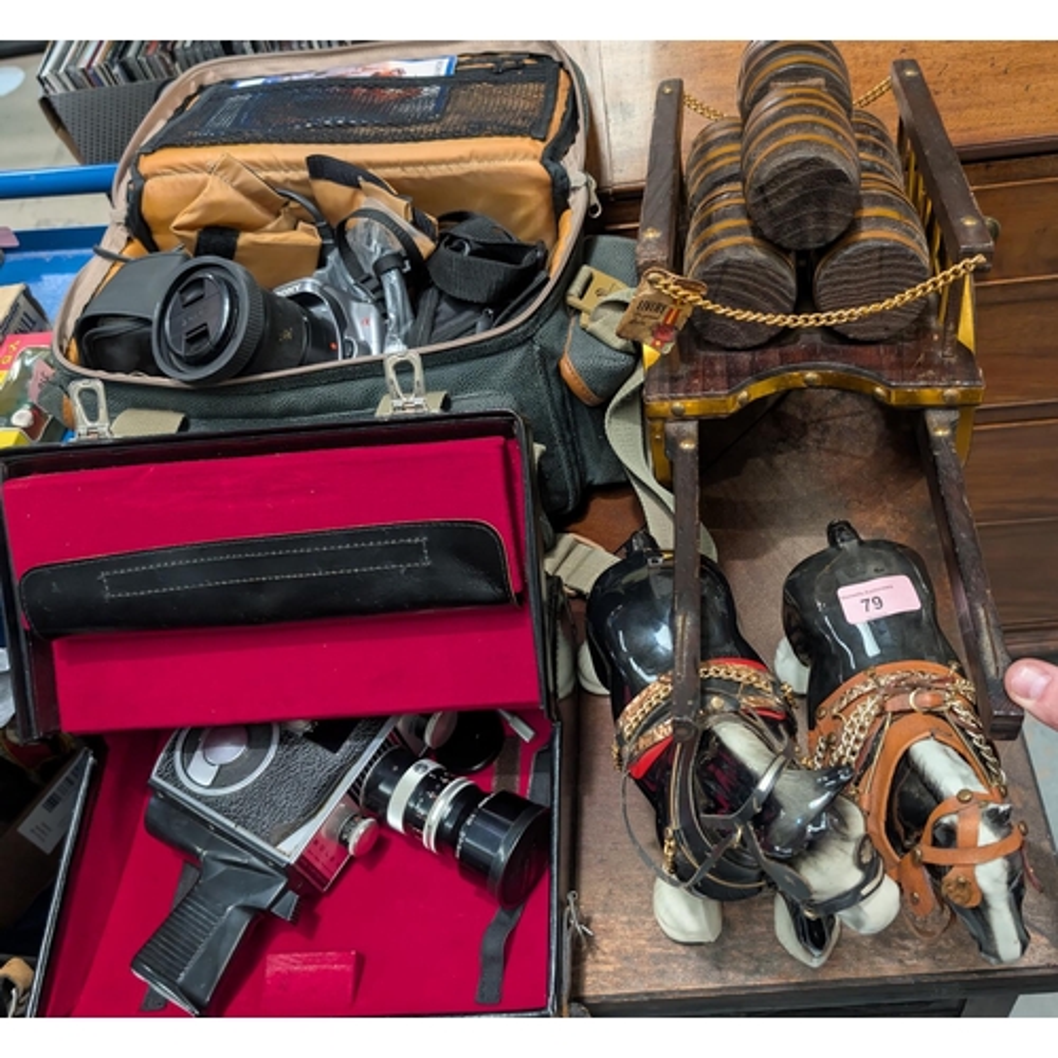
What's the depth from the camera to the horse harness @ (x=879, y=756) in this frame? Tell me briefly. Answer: Somewhere near 73.3 cm.
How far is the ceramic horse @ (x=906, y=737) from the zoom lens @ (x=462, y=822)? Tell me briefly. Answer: 26.0 cm or so.
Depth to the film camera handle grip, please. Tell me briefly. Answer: About 85.3 cm from the camera.
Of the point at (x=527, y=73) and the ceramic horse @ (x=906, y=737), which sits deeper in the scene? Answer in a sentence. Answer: The point at (x=527, y=73) is further.
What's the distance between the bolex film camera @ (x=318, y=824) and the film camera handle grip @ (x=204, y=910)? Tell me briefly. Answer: 8.0 cm
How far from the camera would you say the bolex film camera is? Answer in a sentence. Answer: The depth is 86.6 cm.
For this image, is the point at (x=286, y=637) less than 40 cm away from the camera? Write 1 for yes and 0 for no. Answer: 0
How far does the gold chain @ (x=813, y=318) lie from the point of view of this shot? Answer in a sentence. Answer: I'd say 80.3 cm.
